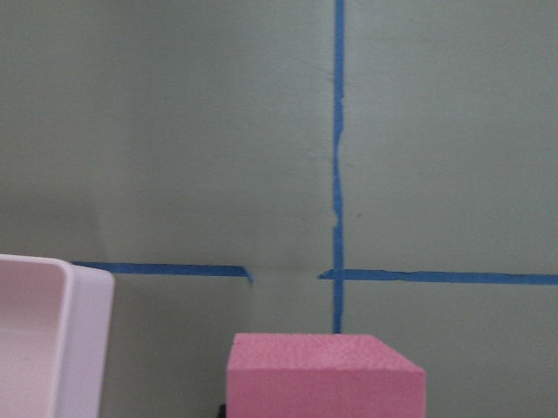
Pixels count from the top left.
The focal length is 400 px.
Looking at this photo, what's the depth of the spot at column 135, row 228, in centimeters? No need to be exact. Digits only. 39
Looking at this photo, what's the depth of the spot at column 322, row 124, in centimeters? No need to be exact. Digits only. 41
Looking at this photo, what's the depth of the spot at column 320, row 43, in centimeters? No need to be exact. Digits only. 42
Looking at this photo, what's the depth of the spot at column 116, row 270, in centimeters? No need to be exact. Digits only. 39
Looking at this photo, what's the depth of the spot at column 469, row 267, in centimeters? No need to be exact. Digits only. 39
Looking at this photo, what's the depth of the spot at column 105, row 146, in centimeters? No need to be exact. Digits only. 40
